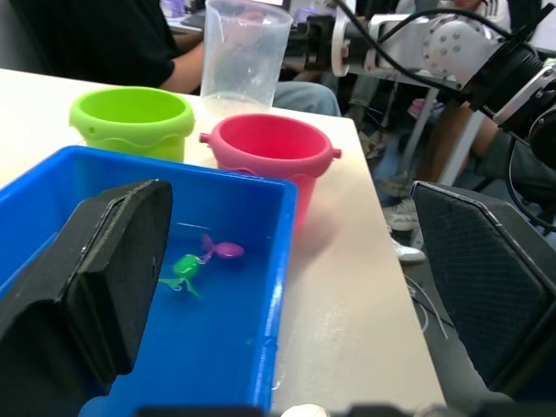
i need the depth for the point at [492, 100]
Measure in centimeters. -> ~34.0 centimeters.
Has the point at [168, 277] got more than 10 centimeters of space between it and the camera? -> Yes.
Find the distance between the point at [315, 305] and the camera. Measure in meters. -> ~0.289 meters.
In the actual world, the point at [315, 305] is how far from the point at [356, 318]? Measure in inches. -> ~1.3 inches.
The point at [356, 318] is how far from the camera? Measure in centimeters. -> ~28.7 centimeters.
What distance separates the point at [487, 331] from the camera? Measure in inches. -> ~2.7 inches.
